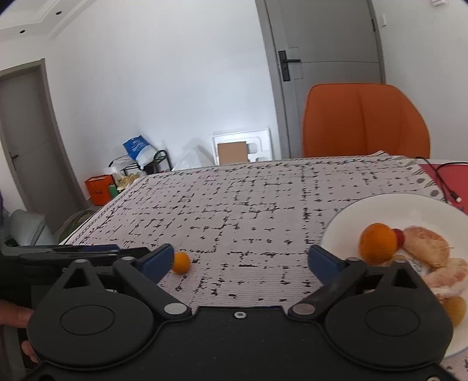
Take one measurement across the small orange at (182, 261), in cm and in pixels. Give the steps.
Actual span ≈ 2.7 cm
Edge pixels: (180, 275), (184, 251)
Apparent span = √((184 − 180)² + (275 − 251)²) = 24 px
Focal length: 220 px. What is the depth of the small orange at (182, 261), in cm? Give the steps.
Distance from the camera = focal length × actual span ÷ apparent span = 220 × 2.7 ÷ 24 = 24.8 cm
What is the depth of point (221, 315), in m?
0.055
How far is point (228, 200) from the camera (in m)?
0.353
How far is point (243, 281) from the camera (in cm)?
21.0
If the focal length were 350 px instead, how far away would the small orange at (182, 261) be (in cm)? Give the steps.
Distance from the camera = focal length × actual span ÷ apparent span = 350 × 2.7 ÷ 24 = 39.4 cm
